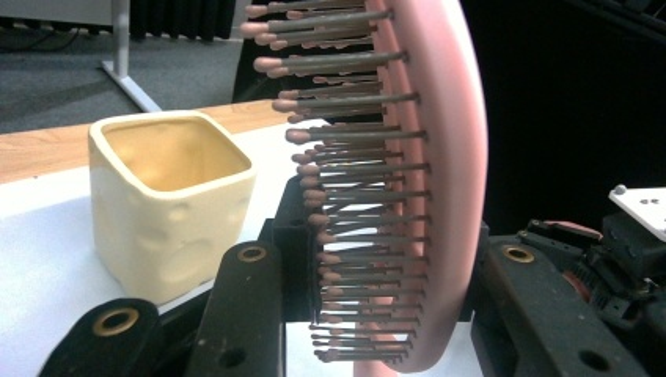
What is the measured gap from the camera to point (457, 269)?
7.0cm

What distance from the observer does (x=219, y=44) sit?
231.4 cm

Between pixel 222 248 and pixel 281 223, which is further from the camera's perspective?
pixel 222 248

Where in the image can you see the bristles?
(352, 195)

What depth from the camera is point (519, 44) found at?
2.779 ft

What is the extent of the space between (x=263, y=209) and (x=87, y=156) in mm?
192

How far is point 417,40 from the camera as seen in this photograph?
5.6 cm

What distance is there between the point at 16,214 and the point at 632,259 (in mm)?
458

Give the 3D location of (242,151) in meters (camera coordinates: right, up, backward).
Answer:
(-0.062, 0.026, -0.237)

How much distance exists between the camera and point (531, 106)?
0.863 meters

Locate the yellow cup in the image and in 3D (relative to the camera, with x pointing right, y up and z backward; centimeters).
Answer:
[170,201], at (-8.7, -0.7, -18.3)

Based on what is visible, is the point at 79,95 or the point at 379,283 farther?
the point at 79,95

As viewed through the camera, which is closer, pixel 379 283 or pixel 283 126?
pixel 379 283

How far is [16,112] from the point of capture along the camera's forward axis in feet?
3.866

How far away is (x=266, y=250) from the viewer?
7.7cm

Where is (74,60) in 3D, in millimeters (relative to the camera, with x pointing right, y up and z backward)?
(-1173, 586, -1541)

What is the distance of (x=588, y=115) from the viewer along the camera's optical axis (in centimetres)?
80.6

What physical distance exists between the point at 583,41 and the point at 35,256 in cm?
105.1

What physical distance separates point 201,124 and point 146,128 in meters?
0.037
